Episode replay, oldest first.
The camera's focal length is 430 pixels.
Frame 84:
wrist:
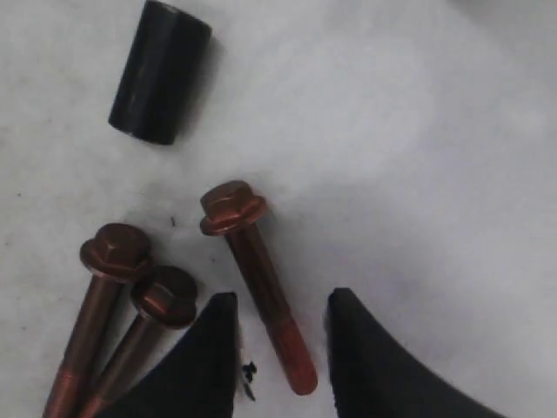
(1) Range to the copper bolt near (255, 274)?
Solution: 5.0in
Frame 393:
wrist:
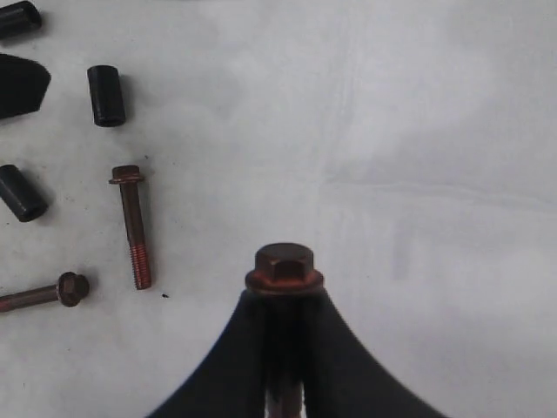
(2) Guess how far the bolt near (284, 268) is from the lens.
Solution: 3.8in
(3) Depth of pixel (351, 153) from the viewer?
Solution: 9.8in
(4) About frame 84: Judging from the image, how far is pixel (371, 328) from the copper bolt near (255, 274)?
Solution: 1.8in
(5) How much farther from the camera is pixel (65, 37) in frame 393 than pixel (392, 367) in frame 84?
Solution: 7.8in
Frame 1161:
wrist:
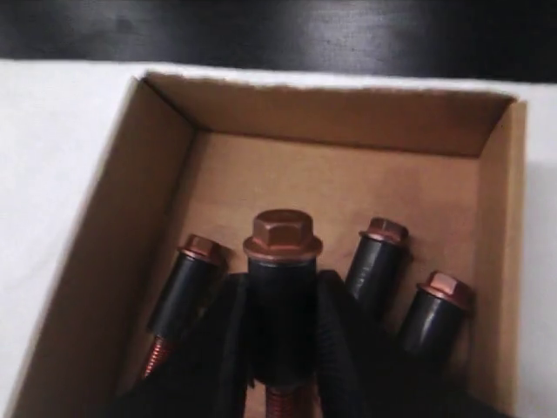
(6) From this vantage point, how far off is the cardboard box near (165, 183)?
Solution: 8.5in
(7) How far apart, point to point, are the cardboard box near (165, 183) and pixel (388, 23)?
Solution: 5.8in
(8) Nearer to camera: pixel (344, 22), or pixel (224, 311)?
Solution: pixel (224, 311)
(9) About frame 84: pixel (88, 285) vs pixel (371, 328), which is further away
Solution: pixel (88, 285)
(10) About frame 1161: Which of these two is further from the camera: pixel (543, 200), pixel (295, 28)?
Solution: pixel (295, 28)
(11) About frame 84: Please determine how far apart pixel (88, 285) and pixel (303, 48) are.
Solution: 3.9in
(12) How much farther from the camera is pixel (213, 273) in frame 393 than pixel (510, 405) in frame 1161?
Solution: 5.4in
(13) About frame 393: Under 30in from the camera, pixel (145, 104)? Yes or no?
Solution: yes
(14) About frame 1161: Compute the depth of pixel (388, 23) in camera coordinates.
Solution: 9.4in
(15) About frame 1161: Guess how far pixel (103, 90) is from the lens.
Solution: 10.6in
